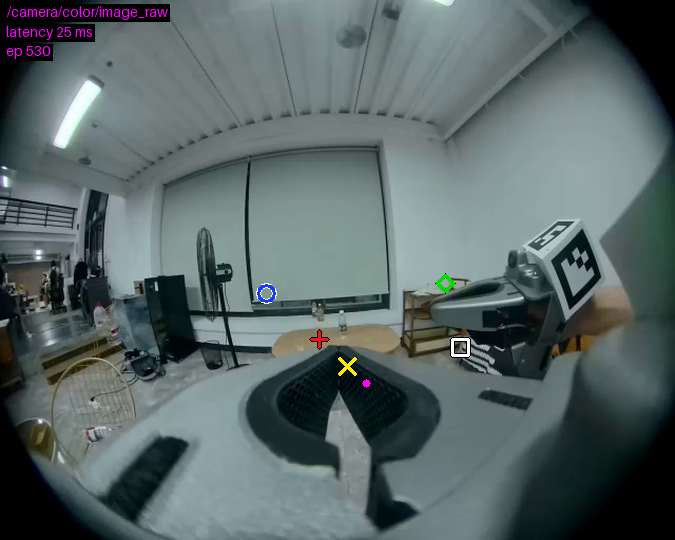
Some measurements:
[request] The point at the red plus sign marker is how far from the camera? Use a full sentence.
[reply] From the viewpoint of this photo, the point at the red plus sign marker is 1.26 m away.
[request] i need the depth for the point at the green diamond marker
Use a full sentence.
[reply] From the look of it, the point at the green diamond marker is 1.79 m from the camera.
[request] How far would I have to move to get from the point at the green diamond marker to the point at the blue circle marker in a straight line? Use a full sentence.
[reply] A string stretched from the point at the green diamond marker to the point at the blue circle marker would measure 2.26 m.
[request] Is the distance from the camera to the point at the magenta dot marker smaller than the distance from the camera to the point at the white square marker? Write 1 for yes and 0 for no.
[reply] 1
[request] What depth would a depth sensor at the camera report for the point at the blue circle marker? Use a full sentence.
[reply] The distance from the camera to the point at the blue circle marker is 1.89 m.
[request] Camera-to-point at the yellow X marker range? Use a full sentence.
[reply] From the viewpoint of this photo, the point at the yellow X marker is 0.09 m away.
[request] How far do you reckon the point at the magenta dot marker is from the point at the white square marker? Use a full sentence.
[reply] The segment joining the point at the magenta dot marker and the point at the white square marker has a length of 1.66 m.
